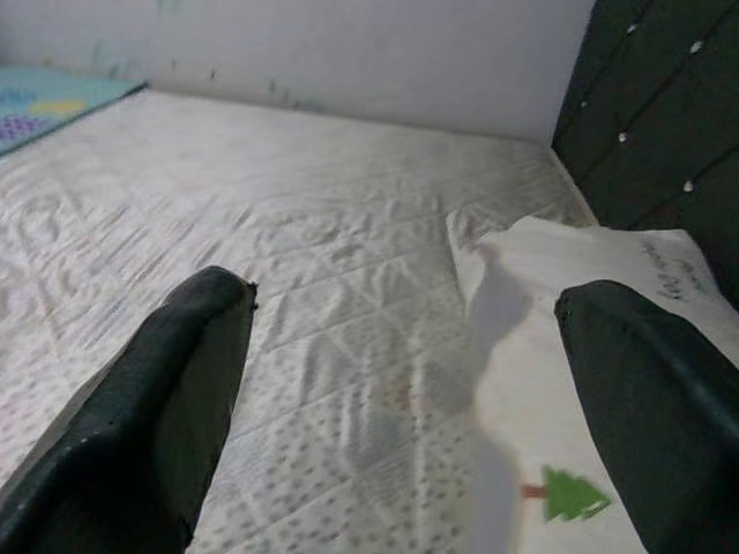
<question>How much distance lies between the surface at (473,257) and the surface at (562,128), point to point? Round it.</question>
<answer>approx 0.78 meters</answer>
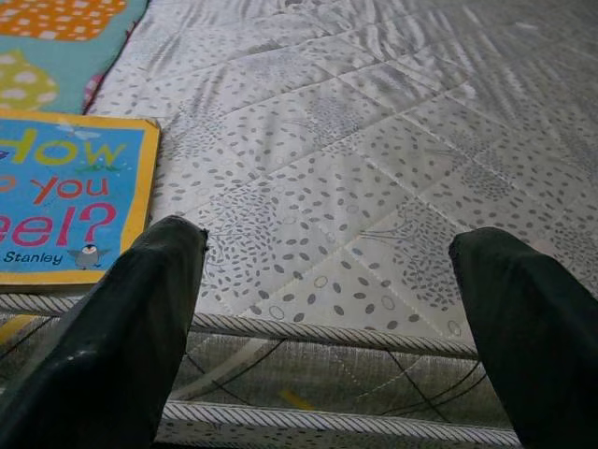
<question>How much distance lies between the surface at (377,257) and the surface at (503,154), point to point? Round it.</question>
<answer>approx 0.23 meters</answer>
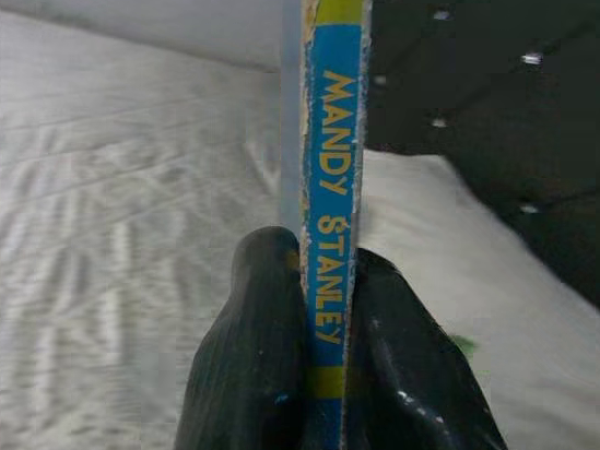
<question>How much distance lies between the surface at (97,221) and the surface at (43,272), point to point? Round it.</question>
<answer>approx 0.12 meters</answer>
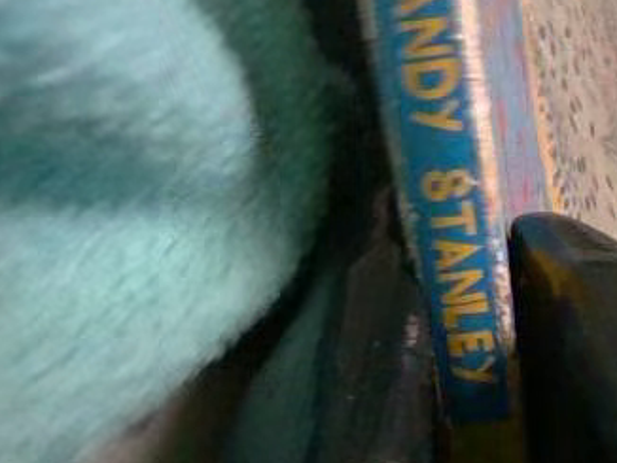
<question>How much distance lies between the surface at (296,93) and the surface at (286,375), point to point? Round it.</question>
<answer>approx 0.03 meters</answer>
